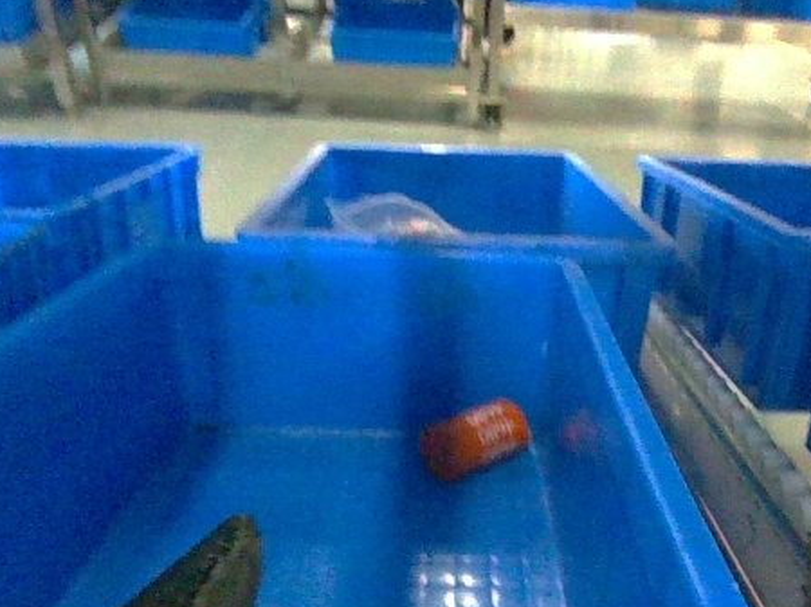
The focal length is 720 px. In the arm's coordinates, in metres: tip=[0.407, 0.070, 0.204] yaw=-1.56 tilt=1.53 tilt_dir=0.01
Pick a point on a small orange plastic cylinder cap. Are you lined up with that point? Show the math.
Small orange plastic cylinder cap: pixel (491, 433)
Spot straight below the gripper: below the picture
Gap right in the picture: about 0.020 m
Gap up in the picture: about 0.367 m
Picture right, in the arm's axes = (cos(yaw), sin(yaw)) = (cos(-1.56), sin(-1.56)) = (0.011, -1.000)
Picture up, in the arm's axes = (-sin(yaw), cos(yaw)) = (1.000, 0.011)
Move = gap right * picture right + gap up * picture up = 0.020 * (0.011, -1.000) + 0.367 * (1.000, 0.011) = (0.367, -0.016) m
Goal = tip + move = (0.407, 0.070) + (0.367, -0.016) = (0.774, 0.054) m
Length of the move = sqrt(0.367^2 + (-0.016)^2) = 0.367 m
Lined up (within 0.02 m)? 0.367 >= 0.02, so no
